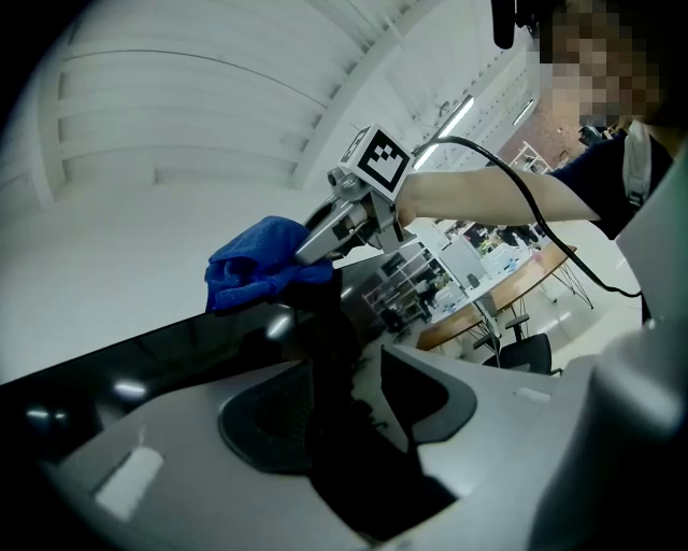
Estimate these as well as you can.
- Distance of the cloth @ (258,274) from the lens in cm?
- 16.3cm
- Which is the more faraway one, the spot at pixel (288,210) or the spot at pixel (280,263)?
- The spot at pixel (288,210)
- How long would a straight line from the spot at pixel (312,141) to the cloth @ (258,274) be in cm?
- 142.4cm
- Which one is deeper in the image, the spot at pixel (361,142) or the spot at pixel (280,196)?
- The spot at pixel (280,196)
